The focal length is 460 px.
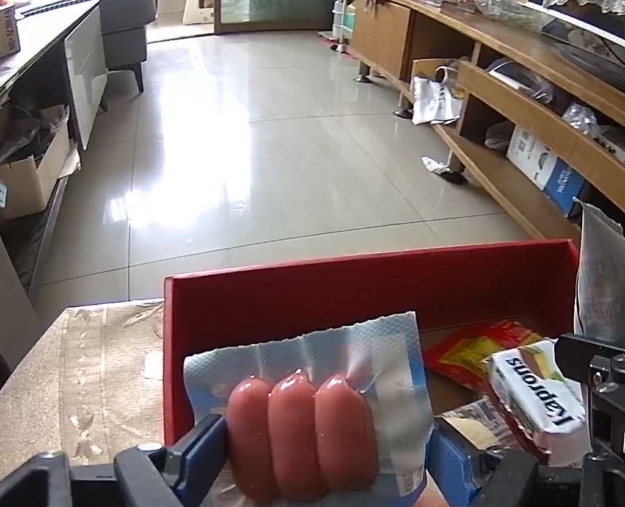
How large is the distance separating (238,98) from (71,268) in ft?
2.918

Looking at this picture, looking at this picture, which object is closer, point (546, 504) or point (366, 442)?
point (546, 504)

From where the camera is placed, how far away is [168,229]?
2.792 feet

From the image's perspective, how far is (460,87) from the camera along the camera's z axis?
38.05 inches

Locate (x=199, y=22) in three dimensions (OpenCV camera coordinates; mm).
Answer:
(-698, -1456, 2515)

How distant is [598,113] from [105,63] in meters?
1.402

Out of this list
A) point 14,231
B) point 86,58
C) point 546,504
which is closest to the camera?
point 546,504

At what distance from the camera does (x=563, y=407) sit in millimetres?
193

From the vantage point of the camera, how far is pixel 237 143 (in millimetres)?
1158

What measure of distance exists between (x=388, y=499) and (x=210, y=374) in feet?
0.237

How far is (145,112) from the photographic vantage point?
134.2 cm

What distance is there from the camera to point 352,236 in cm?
86.0

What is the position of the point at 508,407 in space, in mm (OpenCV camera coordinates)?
(103, 78, 212)

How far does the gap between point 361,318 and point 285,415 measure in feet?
0.535

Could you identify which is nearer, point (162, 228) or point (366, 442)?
point (366, 442)

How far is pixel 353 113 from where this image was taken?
137.1 centimetres

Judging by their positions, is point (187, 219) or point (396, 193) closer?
point (187, 219)

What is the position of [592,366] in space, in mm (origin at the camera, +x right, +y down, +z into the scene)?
(93, 35, 127)

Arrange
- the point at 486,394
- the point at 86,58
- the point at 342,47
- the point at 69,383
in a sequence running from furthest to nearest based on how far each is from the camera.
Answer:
1. the point at 342,47
2. the point at 86,58
3. the point at 69,383
4. the point at 486,394

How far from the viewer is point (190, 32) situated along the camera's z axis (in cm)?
232.4

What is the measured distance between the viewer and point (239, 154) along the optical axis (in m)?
1.106

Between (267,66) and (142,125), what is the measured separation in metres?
0.695

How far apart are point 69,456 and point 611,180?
0.695 metres
